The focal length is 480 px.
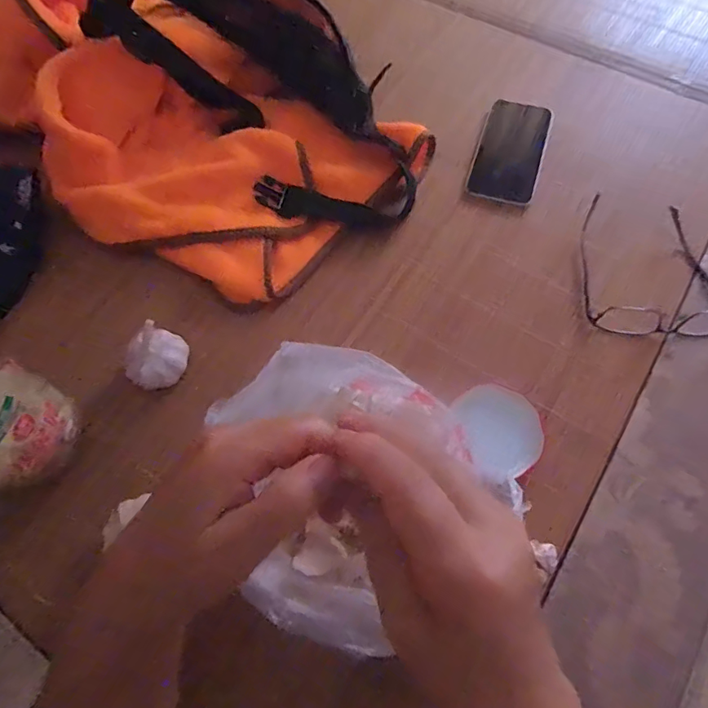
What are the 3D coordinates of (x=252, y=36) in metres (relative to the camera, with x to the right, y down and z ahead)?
(-0.116, -0.362, 0.541)

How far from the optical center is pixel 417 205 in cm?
50.8

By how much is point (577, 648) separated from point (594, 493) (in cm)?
11.5

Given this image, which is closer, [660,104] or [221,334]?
[221,334]

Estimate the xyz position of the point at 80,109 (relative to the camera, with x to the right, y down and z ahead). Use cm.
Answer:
(-27.0, -24.1, 47.0)

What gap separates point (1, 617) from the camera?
369mm

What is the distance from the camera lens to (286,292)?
466 mm

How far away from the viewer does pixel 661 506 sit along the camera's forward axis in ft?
1.268

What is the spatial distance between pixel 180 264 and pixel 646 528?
0.474 m

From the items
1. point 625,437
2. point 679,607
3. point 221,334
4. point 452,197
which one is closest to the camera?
point 679,607

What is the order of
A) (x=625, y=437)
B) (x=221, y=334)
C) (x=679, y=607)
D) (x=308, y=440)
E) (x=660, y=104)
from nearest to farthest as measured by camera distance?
1. (x=308, y=440)
2. (x=679, y=607)
3. (x=625, y=437)
4. (x=221, y=334)
5. (x=660, y=104)

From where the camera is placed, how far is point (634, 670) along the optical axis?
34.0 centimetres

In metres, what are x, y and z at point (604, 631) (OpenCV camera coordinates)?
(0.186, 0.206, 0.354)

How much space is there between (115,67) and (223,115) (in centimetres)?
11.8

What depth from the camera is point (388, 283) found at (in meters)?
0.469

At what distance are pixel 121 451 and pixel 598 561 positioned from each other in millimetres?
407

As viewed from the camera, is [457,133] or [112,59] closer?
[112,59]

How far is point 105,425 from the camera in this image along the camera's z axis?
1.373 feet

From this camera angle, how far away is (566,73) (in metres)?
0.589

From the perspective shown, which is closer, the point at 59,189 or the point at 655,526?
the point at 655,526

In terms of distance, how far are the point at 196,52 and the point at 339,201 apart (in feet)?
0.747

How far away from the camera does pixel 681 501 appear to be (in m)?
0.386

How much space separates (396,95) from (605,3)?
32.7 cm
